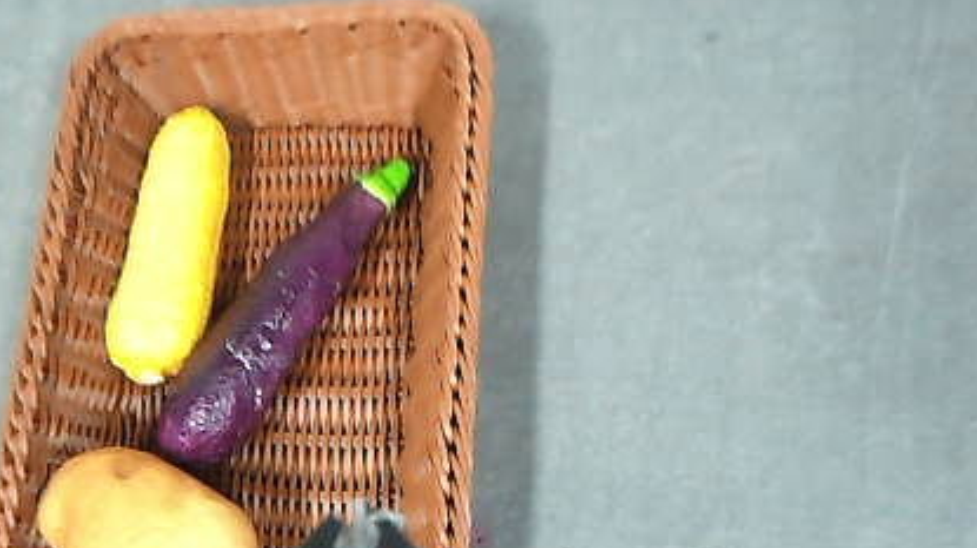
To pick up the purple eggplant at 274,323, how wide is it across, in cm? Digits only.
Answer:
3.3
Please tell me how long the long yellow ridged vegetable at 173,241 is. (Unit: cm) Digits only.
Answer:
13.0
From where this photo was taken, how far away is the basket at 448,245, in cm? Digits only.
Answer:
43.2
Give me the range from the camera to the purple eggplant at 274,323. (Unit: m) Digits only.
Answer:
0.439
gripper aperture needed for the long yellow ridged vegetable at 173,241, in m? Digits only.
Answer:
0.040
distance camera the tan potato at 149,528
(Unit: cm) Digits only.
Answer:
40.5
